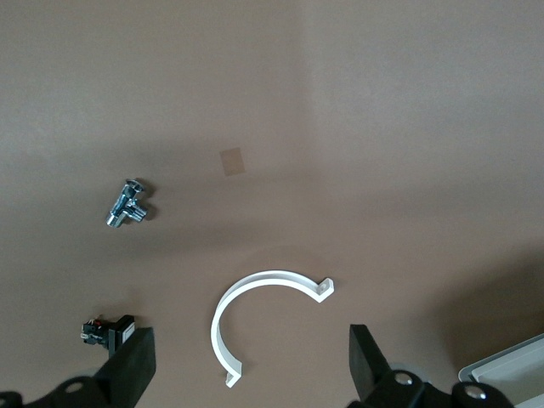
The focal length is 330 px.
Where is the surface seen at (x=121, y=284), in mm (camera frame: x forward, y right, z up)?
(422, -198, -99)

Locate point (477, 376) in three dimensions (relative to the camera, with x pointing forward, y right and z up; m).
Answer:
(0.450, 0.279, -0.232)

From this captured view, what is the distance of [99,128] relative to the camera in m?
0.372

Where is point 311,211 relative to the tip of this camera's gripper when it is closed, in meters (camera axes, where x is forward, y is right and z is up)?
(0.239, 0.055, 0.058)

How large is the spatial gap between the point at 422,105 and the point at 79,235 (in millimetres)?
437

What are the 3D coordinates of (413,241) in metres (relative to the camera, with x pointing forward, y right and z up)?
(0.417, 0.176, -0.043)

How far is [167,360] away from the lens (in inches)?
17.80

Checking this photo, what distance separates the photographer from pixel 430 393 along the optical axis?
0.102 meters

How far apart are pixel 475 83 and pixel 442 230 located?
17.6cm

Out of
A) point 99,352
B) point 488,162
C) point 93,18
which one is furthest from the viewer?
point 99,352

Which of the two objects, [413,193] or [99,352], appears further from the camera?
[99,352]

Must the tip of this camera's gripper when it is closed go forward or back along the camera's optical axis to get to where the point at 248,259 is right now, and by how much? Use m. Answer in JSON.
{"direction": "forward", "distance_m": 0.253}

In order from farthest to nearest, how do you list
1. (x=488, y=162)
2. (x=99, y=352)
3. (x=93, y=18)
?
(x=99, y=352), (x=488, y=162), (x=93, y=18)

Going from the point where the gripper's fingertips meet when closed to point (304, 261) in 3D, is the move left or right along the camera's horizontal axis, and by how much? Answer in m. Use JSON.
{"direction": "right", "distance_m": 0.049}

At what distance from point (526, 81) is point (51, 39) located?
0.525 m

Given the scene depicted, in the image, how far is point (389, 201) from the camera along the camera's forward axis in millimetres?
402

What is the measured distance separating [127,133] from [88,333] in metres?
0.262

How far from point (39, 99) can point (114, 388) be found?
14.58 inches

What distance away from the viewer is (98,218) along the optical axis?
0.399 meters

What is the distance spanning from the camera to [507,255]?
0.424 metres

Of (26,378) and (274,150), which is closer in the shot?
(274,150)

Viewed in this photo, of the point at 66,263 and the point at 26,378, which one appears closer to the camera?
the point at 66,263

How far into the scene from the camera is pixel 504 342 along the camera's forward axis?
458 millimetres

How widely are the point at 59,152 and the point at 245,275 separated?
0.866 ft

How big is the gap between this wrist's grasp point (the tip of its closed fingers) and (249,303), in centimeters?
27.8

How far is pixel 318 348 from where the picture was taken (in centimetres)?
45.3

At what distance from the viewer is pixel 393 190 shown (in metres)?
0.399
